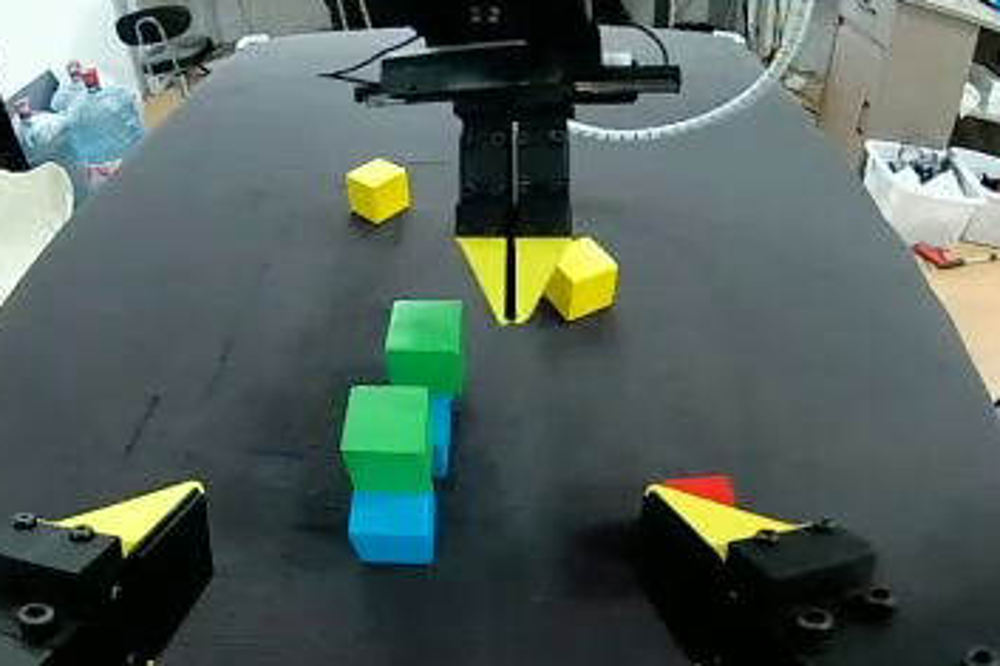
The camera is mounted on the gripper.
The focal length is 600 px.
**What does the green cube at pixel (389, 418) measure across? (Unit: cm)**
3.2

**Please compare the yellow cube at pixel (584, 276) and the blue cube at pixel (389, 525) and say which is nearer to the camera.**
blue cube

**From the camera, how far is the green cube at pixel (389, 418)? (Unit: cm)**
21.6

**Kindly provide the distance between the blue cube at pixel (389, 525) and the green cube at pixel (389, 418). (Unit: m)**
0.042

